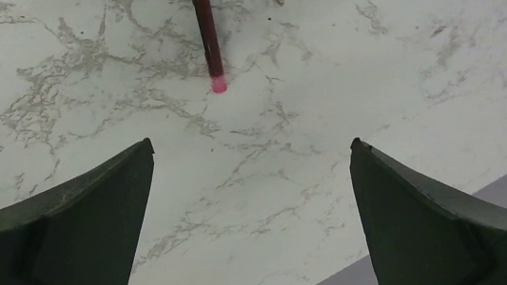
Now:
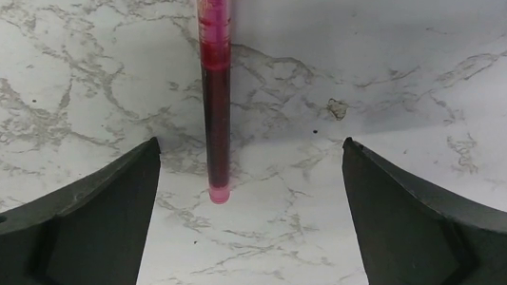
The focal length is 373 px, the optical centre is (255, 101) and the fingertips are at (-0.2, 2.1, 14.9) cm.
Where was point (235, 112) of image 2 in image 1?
[214, 13]
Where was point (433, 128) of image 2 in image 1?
[344, 0]
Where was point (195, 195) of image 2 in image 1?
[203, 98]
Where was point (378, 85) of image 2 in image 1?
out of view
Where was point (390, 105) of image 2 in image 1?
out of view
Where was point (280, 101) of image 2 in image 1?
out of view
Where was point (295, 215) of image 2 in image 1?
[277, 102]
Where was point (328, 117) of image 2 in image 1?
[274, 4]
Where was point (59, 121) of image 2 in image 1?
[100, 47]
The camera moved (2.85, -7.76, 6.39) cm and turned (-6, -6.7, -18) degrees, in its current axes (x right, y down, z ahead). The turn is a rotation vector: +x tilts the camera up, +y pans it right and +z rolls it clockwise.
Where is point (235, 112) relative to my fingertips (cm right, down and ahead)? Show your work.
Match in image 1: (214, 13)
Lens distortion: small
Without the rotation = (214, 13) rotated by (6, 6.7, 18) degrees = (293, -31)
Parallax in y = -31 - 112 = -143 px
Pixels from centre = -31 - 101 = -132 px
Depth = (focal length * move down - pixels from centre * move ahead) / parallax = (373 * (-7.76) - (-132) * 6.39) / (-143) = (-2894.48 - (-843.48)) / (-143) = -2051 / (-143) = 14.3 cm
Right of the camera = (x - centre x) * depth / focal length = (235 - 255) * 14.3 / 373 = -0.8 cm
Down from the camera = (y - centre y) * depth / focal length = (112 - 101) * 14.3 / 373 = 0.4 cm
From the fingertips = (right, down, depth) - fingertips = (-0.8, 0.4, 14.3) - (-0.2, 2.1, 14.9) = (-0.6, -1.7, -0.6) cm
Would the fingertips close on that exact spot? maybe
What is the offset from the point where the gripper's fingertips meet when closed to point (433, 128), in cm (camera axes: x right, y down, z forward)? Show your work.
Match in image 1: (344, 0)
Lens distortion: small
Without the rotation = (344, 0) rotated by (6, 6.7, 18) degrees = (430, -5)
Parallax in y = -5 - 128 = -133 px
Pixels from centre = -5 - 101 = -106 px
Depth = (focal length * move down - pixels from centre * move ahead) / parallax = (373 * (-7.76) - (-106) * 6.39) / (-133) = (-2894.48 - (-677.34)) / (-133) = -2217.14 / (-133) = 16.7 cm
Right of the camera = (x - centre x) * depth / focal length = (433 - 255) * 16.7 / 373 = 8.0 cm
Down from the camera = (y - centre y) * depth / focal length = (128 - 101) * 16.7 / 373 = 1.2 cm
From the fingertips = (right, down, depth) - fingertips = (8.0, 1.2, 16.7) - (-0.2, 2.1, 14.9) = (8.2, -0.9, 1.8) cm
Would the fingertips close on that exact spot? no
